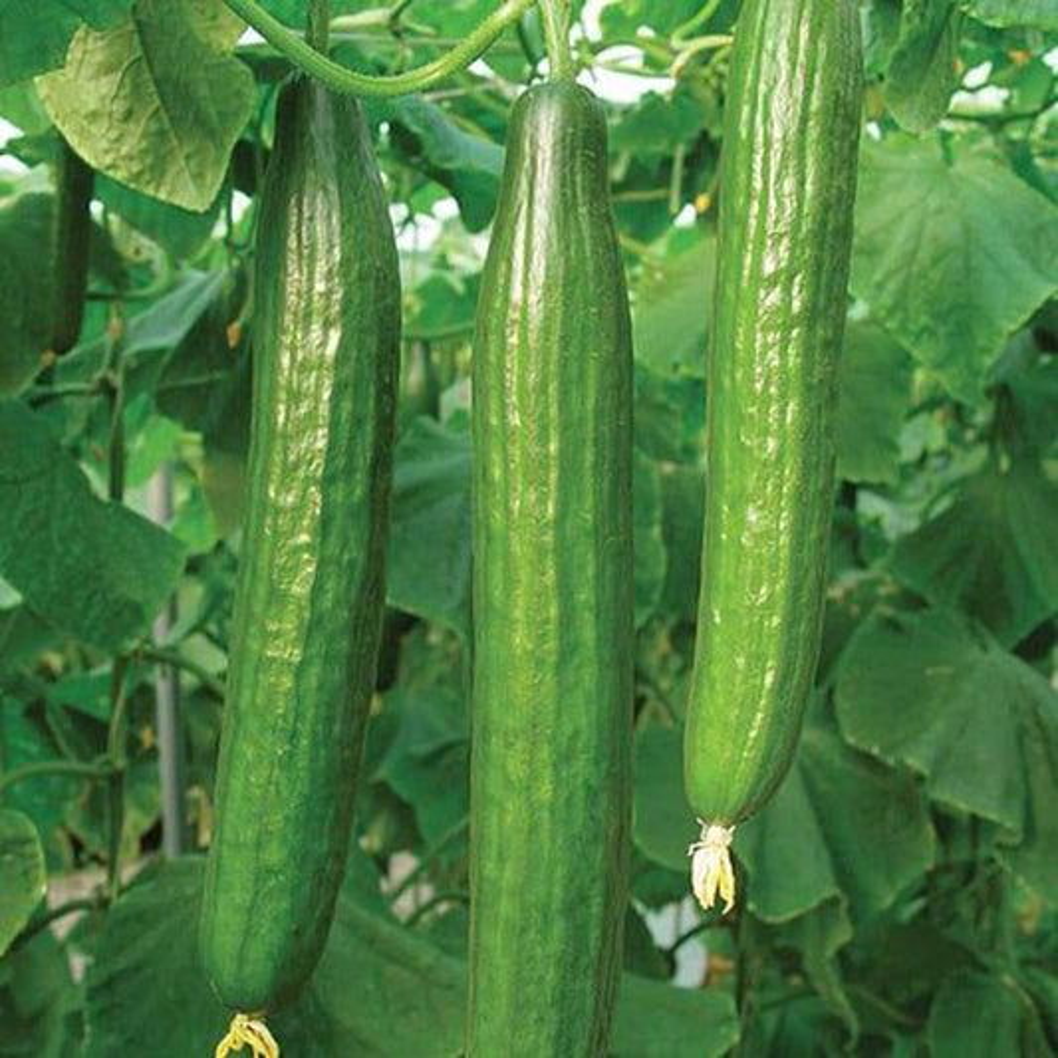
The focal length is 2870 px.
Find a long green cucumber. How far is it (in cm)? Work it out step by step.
Location: (304, 556)
Edges: (264, 1009), (336, 96)
Size in the image = √((336 - 264)² + (1009 - 96)²) = 916 px
True size ≈ 31.4 cm
Distance = focal length · true size / size in the image = 2870 · 31.4 / 916 = 98.4 cm
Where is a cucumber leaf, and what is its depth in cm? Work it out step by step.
Location: (796, 828)
Edges: (634, 796), (931, 852)
Size in the image = √((931 - 634)² + (852 - 796)²) = 302 px
True size ≈ 18.3 cm
Distance = focal length · true size / size in the image = 2870 · 18.3 / 302 = 173.9 cm
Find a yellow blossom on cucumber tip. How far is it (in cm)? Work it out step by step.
Location: (713, 866)
Edges: (711, 824), (725, 914)
Size in the image = √((725 - 711)² + (914 - 824)²) = 91 px
True size ≈ 2.9 cm
Distance = focal length · true size / size in the image = 2870 · 2.9 / 91 = 91.5 cm
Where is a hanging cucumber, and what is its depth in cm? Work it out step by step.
Location: (546, 590)
Edges: (546, 1051), (562, 82)
Size in the image = √((562 - 546)² + (1051 - 82)²) = 969 px
True size ≈ 31.6 cm
Distance = focal length · true size / size in the image = 2870 · 31.6 / 969 = 93.6 cm
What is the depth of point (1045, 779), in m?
1.67
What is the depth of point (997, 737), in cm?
167.2
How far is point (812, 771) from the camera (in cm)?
177.1
